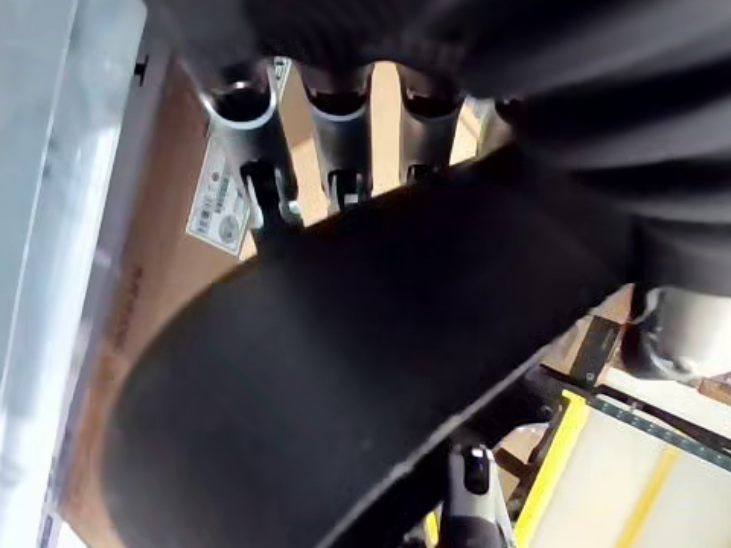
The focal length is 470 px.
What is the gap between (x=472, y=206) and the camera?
0.098 m

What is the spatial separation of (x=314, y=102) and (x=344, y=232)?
0.040 meters

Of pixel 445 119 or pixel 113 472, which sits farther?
pixel 445 119

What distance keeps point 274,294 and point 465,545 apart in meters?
0.135

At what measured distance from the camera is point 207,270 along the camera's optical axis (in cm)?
31.7

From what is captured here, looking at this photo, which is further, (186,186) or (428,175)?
(186,186)

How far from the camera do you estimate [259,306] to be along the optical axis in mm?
85

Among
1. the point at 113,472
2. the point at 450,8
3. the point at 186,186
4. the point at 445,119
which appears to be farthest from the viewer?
the point at 186,186

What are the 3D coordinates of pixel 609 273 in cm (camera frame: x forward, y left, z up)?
(9.9, -5.2, 0.0)

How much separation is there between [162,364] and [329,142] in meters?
0.070

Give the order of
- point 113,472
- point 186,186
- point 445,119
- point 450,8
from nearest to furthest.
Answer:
1. point 450,8
2. point 113,472
3. point 445,119
4. point 186,186

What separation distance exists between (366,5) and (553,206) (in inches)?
1.95

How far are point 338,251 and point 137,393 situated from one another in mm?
45

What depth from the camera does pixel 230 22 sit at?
3.32 inches

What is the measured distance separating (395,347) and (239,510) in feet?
0.124

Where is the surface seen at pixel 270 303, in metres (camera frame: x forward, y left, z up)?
(0.085, 0.017, -0.005)

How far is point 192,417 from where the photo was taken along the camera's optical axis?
0.260 feet

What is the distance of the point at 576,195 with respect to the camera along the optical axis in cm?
9.4

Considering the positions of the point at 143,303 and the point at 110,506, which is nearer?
the point at 110,506

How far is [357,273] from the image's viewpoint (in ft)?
0.290

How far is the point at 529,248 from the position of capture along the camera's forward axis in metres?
0.101

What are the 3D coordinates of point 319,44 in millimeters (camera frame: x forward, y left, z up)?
(89, 8, 39)

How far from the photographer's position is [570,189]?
0.307ft
